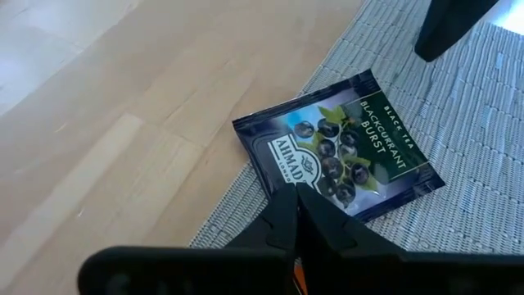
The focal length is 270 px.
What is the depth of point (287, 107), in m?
0.118
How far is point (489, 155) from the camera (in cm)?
12.6
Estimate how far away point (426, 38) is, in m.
0.111
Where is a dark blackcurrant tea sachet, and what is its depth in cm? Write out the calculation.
Pixel: (330, 142)
Edge pixels: (310, 93), (369, 219)
Apparent size = √((369 − 310)² + (219 − 93)²) = 139 px
Real size ≈ 6.0 cm
Distance = focal length × real size ÷ apparent size = 270 × 6.0 ÷ 139 = 11.7 cm
